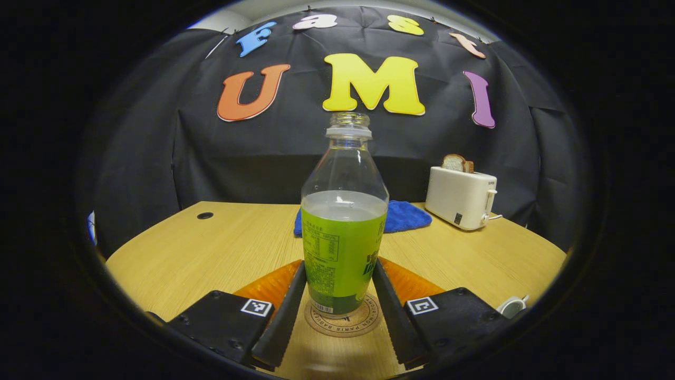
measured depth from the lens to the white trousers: not visible
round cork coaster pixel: (x=343, y=320)
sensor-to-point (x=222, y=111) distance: 44.2 centimeters
